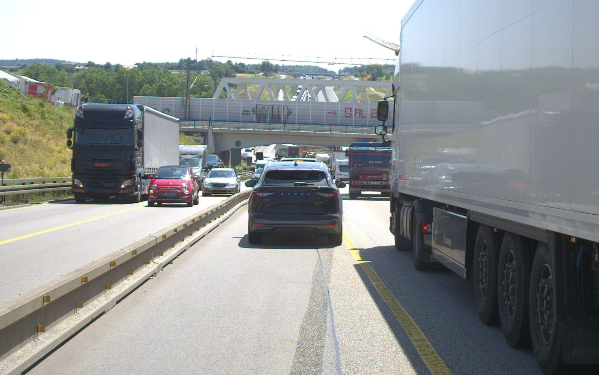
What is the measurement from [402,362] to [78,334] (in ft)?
9.12

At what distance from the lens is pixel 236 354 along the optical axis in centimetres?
865

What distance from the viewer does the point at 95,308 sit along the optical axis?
989 cm

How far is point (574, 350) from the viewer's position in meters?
7.46

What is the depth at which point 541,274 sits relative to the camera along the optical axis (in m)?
8.17

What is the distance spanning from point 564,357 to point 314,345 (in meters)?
2.45

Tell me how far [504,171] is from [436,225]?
18.5ft

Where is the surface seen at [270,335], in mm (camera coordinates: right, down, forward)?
(-246, 1352, 9589)

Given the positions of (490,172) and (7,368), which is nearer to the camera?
(7,368)

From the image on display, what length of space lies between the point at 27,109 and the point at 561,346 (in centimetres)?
7301

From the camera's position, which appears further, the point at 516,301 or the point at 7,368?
the point at 516,301

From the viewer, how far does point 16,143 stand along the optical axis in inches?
2480

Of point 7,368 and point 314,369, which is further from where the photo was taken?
point 314,369

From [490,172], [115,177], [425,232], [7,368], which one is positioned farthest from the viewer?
[115,177]

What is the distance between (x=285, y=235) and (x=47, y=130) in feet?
193

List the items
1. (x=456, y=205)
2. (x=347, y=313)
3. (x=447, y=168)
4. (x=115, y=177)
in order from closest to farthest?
(x=347, y=313), (x=456, y=205), (x=447, y=168), (x=115, y=177)

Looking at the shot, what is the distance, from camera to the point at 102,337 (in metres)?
9.41

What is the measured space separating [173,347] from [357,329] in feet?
6.35

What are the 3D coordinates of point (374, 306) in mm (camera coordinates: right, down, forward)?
(856, 1344, 11829)

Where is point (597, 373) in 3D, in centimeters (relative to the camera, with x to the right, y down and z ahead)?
(185, 116, 661)

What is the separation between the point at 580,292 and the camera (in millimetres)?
6957

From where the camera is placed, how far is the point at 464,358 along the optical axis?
8634 millimetres

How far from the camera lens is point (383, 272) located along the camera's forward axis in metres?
15.5
